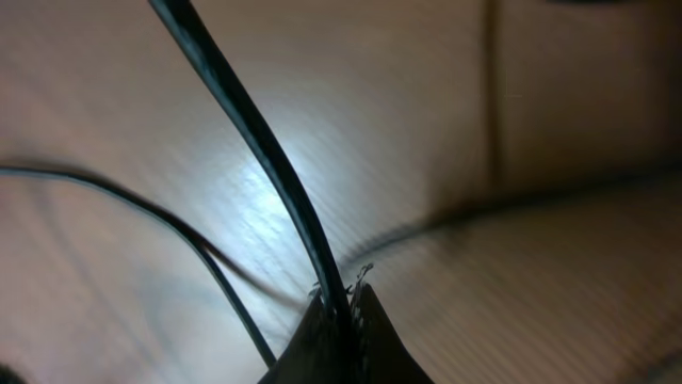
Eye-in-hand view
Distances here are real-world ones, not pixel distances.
**Please determine how far apart pixel 314,37 and pixel 33,153 are.**
17.2cm

**What's the distance from my viewpoint to pixel 632,150?**
11.3cm

**depth check: pixel 375,172 vs pixel 90,29, which is farther**
pixel 90,29

**How far into the scene is pixel 428,33, counting from the camera?**
12.3cm

**What is the distance between the camera and pixel 344,34?**
13.2cm

**Which one is deeper in the image, pixel 33,153 or pixel 314,37?**
pixel 33,153

**what's the real distance pixel 375,172 to pixel 632,150**
8.6cm

